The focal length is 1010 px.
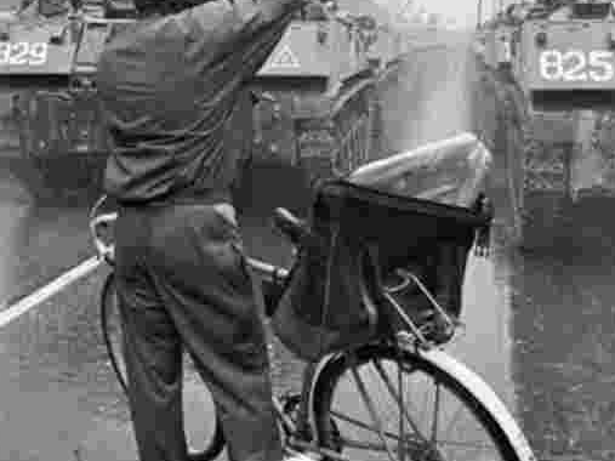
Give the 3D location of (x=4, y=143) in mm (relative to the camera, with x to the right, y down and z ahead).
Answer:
(-2654, -766, 9265)

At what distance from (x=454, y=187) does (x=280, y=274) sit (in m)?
0.71

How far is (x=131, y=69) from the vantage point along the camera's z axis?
2806mm

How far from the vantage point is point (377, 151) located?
41.0ft

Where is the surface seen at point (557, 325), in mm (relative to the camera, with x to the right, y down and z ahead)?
(1350, 517, 5337)

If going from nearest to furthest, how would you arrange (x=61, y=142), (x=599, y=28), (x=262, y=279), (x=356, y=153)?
(x=262, y=279) < (x=599, y=28) < (x=61, y=142) < (x=356, y=153)

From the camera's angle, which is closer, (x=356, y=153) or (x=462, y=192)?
(x=462, y=192)

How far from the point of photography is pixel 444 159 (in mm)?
2776

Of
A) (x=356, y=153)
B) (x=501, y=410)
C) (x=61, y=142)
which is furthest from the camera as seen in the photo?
(x=356, y=153)

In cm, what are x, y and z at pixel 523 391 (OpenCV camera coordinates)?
(96, 72, 443)

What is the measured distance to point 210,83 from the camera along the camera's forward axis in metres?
2.79

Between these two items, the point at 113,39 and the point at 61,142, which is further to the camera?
the point at 61,142

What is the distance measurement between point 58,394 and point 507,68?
6.16 m

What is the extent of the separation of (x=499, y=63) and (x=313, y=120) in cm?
332

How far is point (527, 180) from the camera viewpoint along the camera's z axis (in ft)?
21.2

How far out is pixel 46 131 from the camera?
9067mm

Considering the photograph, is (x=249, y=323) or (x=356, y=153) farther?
(x=356, y=153)

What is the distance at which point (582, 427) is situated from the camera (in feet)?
13.1

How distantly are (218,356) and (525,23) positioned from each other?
499 cm

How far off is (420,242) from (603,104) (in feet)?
13.6

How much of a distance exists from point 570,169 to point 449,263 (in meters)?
3.79

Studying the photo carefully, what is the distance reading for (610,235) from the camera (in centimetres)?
743

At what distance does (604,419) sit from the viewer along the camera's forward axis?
406 cm
